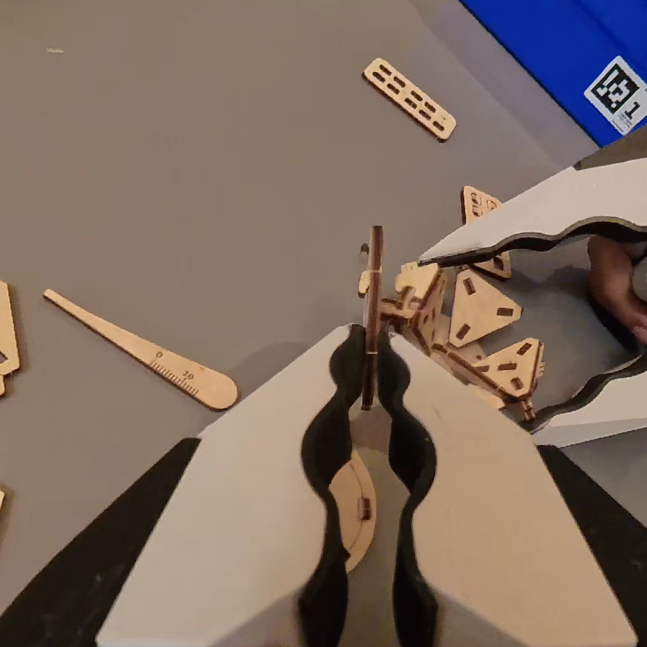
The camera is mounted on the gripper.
1. Estimate, in the real 3D scene, the distance from the spot at (450, 332) to the spot at (409, 632). Answer in a sentence.
The direct distance between the spot at (450, 332) and the spot at (409, 632) works out to 10.6 centimetres.
2. Estimate, in the real 3D scene, the distance from the spot at (518, 276) to the spot at (78, 517). Answer in a sentence.
The direct distance between the spot at (518, 276) and the spot at (78, 517) works out to 21.8 centimetres.
3. Estimate, in the real 3D scene, the distance from the spot at (423, 275) to the spot at (253, 291). Answer in a sentence.
The direct distance between the spot at (423, 275) and the spot at (253, 291) works out to 6.0 centimetres.
4. Is the spot at (409, 632) nearer the camera than the spot at (450, 332) is? (Y/N)
Y.
5. In terms of depth, which comes first from the camera: the spot at (78, 517) or the spot at (550, 472)? Answer in a sentence.
Of the spot at (78, 517) and the spot at (550, 472), nearest the camera position is the spot at (550, 472).
6. Quick sanity check: the spot at (253, 291) more than 9.2 centimetres out from the camera? (Y/N)
Y.
